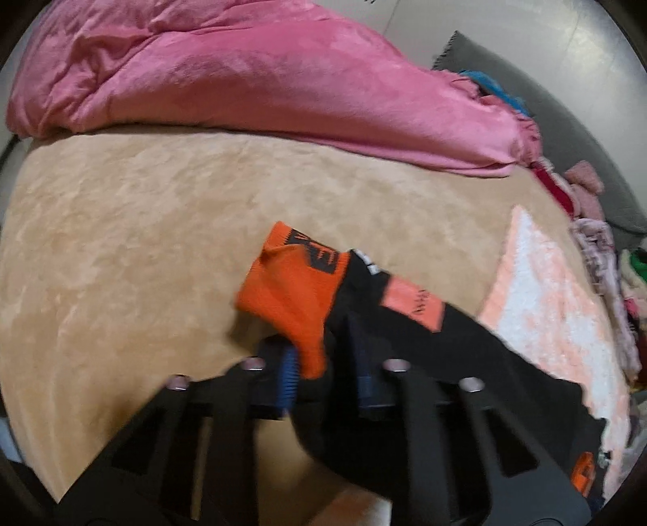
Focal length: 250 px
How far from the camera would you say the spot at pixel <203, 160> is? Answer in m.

0.187 m

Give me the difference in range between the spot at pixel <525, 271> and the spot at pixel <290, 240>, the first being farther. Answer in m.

0.105 m

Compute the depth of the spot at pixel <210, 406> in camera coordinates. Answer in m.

0.062 m

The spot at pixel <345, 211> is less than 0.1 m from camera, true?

nope

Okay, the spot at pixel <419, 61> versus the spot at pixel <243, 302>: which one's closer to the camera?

the spot at pixel <243, 302>

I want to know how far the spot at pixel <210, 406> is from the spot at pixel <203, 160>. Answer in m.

0.194 m

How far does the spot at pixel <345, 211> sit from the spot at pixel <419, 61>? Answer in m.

2.269 m

